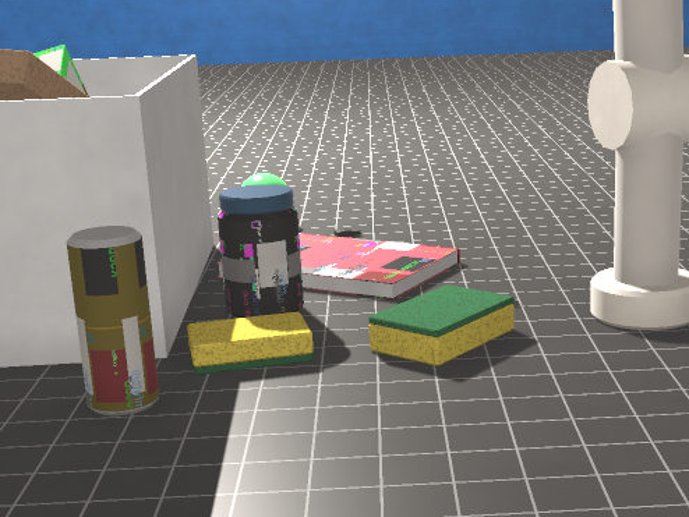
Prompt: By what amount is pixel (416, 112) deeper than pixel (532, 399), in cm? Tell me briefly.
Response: The front-to-back separation from pixel (532, 399) back to pixel (416, 112) is 159.2 centimetres.

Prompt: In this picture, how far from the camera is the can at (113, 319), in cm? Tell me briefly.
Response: The z-distance from the camera to the can at (113, 319) is 83.1 centimetres.

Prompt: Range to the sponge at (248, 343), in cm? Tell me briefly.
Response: In camera coordinates, the sponge at (248, 343) has a depth of 93.1 centimetres.

